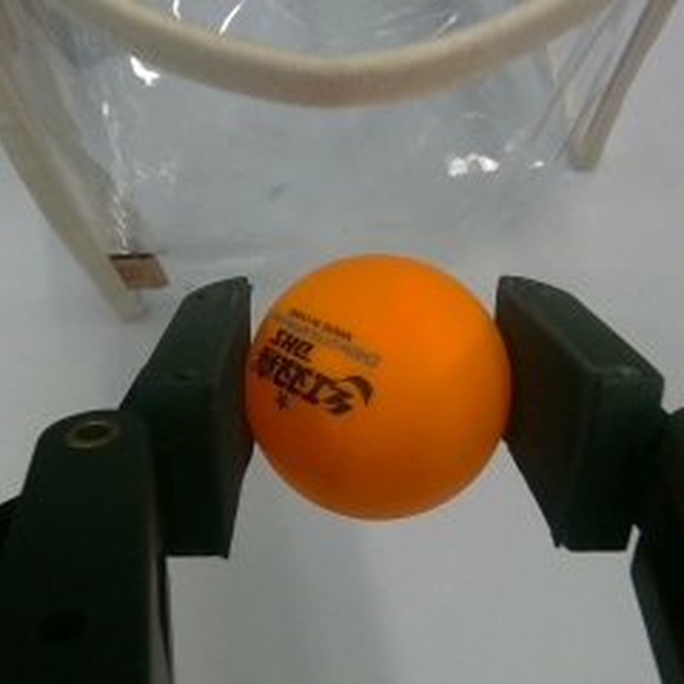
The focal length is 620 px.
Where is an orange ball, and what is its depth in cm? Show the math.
Pixel: (377, 371)
Edge pixels: (377, 257), (377, 517)
Span in the image = 517 - 257 = 260 px
Real span: about 4.0 cm
Depth = focal length * real span / span in the image = 620 * 4.0 / 260 = 9.5 cm
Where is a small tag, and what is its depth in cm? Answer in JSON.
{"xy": [141, 266], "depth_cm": 24.9}
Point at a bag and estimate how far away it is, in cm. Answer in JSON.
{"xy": [252, 138], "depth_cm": 31.0}
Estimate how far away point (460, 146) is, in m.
0.301
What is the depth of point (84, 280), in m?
0.301
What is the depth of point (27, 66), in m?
0.155
